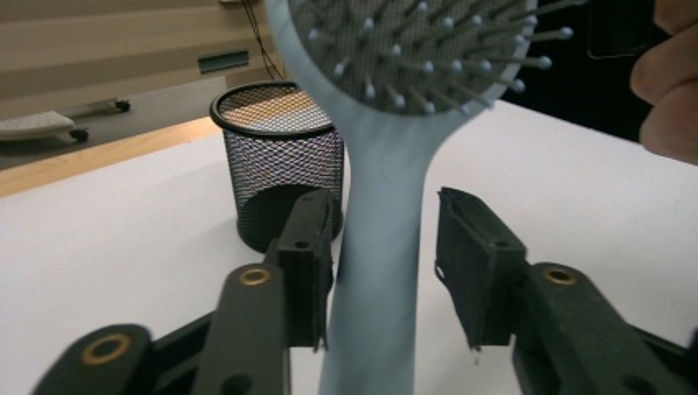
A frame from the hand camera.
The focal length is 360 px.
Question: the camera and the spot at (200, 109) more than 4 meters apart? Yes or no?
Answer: No.

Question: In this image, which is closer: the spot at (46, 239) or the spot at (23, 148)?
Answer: The spot at (46, 239).

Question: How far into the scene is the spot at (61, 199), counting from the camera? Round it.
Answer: 0.30 meters.

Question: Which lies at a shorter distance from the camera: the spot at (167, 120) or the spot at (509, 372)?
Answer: The spot at (509, 372).

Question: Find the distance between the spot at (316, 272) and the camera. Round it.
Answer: 0.08 meters.

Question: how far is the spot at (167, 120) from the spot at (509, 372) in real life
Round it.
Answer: 1.93 meters.

